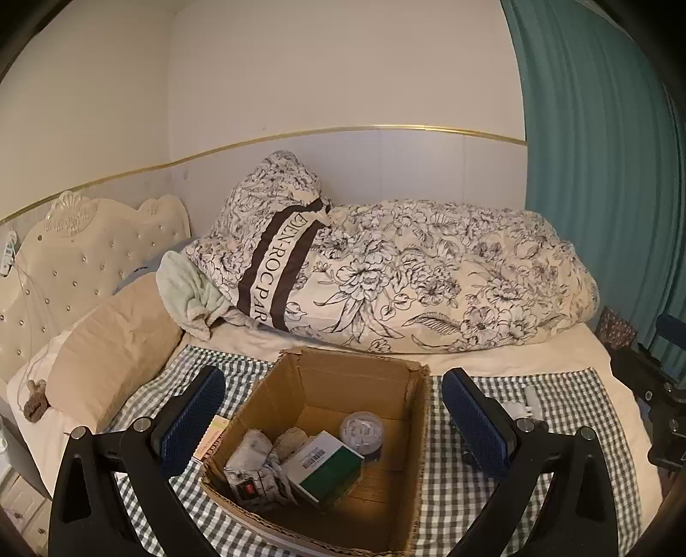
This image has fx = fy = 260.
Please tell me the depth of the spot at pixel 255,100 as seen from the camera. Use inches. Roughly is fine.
43 inches.
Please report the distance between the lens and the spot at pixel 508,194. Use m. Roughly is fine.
0.99 meters.
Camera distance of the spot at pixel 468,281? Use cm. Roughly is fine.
59 centimeters.
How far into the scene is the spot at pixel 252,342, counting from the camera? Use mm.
685 millimeters.
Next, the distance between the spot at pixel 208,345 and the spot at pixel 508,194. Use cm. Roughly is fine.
138 centimeters.
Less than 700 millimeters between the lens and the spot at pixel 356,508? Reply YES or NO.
YES.
